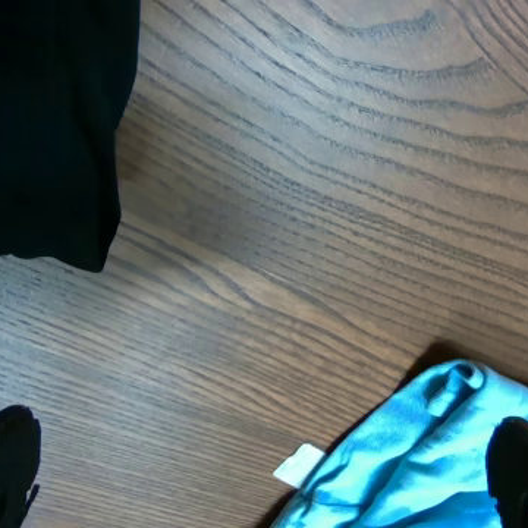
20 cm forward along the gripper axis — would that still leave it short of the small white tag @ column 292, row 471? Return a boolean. False
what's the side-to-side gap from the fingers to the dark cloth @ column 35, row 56 4.9 cm to the left
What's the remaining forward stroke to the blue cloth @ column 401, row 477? 10.6 cm
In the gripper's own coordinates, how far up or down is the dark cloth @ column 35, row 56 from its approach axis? 6.8 cm up
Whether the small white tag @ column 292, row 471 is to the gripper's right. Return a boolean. True
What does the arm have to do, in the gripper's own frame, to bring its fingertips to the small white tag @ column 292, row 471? 1.4 cm to the right, 14.1 cm down, 11.0 cm forward
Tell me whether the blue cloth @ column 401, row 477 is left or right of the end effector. Right
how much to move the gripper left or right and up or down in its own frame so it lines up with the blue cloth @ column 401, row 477 7.2 cm to the right, 14.0 cm down
